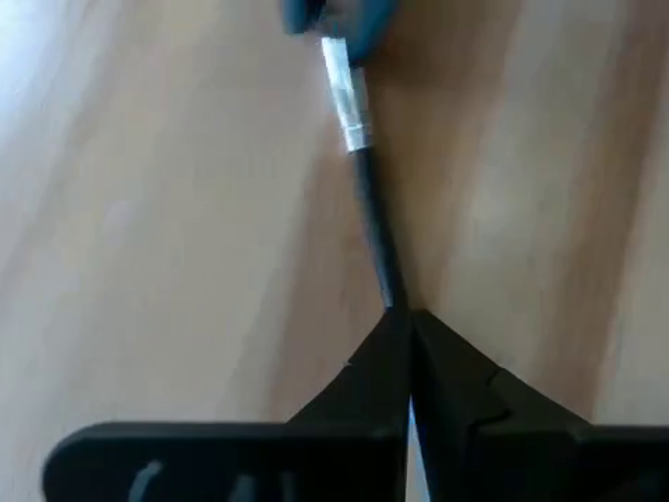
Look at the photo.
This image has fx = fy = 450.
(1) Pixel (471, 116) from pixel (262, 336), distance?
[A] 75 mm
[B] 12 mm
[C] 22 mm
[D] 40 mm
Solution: [A]
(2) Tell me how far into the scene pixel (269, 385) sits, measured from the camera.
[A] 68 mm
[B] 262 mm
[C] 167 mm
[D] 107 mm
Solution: [D]
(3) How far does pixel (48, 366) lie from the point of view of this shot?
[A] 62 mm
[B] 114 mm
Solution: [B]
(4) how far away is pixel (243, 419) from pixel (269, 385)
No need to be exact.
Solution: 10 mm.
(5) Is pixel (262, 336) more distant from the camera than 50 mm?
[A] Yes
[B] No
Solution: [A]
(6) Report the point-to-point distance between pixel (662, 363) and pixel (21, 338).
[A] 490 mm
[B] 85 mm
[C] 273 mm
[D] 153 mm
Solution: [D]
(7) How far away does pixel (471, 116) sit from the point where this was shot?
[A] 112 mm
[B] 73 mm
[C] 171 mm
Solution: [A]
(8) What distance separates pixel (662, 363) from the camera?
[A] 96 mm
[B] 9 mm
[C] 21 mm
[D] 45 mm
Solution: [A]
